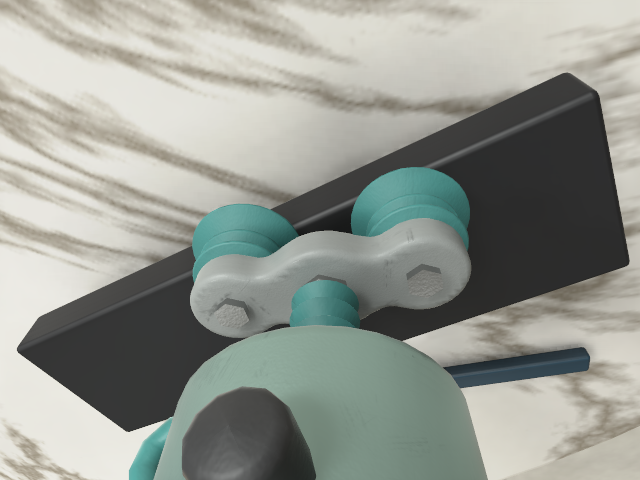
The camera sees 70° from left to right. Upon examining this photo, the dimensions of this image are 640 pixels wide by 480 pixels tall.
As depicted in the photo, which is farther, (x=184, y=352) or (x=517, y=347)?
(x=517, y=347)

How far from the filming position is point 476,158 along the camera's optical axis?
11.6 cm

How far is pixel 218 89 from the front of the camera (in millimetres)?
162

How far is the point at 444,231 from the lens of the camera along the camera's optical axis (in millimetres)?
105

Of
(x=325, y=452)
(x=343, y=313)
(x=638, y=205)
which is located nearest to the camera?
(x=325, y=452)

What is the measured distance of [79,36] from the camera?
0.500 ft

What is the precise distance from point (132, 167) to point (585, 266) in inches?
6.45

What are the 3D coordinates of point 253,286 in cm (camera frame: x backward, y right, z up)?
(-11.1, -1.6, -1.1)

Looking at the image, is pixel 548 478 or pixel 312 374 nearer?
pixel 312 374

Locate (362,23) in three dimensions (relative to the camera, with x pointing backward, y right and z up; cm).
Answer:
(-14.9, 1.4, 7.1)

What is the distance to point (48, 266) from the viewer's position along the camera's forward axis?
0.21 metres

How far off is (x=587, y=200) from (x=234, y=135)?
0.12 metres

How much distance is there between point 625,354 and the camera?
0.785ft

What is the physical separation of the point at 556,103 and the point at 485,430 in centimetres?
23.2

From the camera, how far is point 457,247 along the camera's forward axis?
0.10 meters

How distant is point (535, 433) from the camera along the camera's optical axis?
28.2 centimetres

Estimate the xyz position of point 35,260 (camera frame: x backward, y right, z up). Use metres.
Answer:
(-0.209, -0.130, -0.009)

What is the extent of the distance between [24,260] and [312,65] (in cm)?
15.9

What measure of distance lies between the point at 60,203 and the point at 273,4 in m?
0.12

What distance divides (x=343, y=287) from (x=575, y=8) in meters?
0.12

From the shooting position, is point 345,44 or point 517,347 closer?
point 345,44

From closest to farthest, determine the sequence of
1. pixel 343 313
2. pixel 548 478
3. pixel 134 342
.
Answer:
pixel 343 313 < pixel 134 342 < pixel 548 478

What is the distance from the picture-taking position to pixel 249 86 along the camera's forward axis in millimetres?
161
